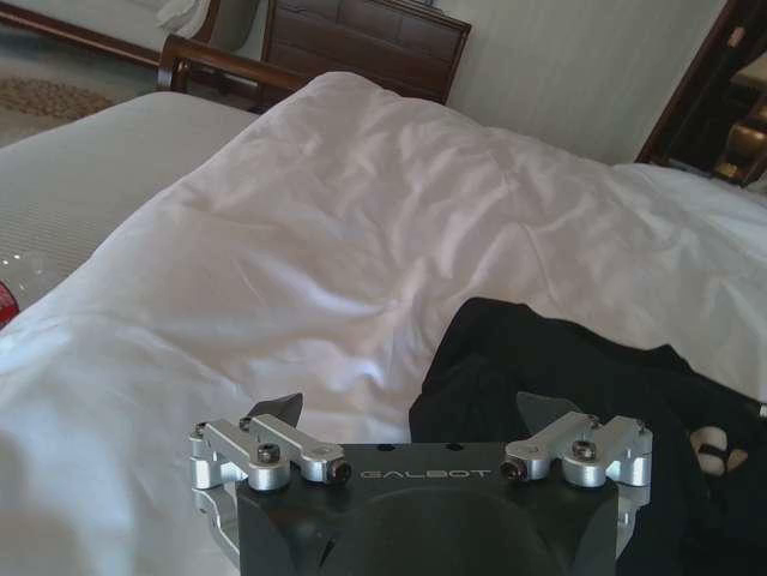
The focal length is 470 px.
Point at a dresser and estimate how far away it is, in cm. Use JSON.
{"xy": [403, 45], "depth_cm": 271.0}
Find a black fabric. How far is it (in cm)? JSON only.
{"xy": [501, 351], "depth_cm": 39.3}
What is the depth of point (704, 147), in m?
3.13
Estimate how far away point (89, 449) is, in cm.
23.2
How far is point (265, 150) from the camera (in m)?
0.65
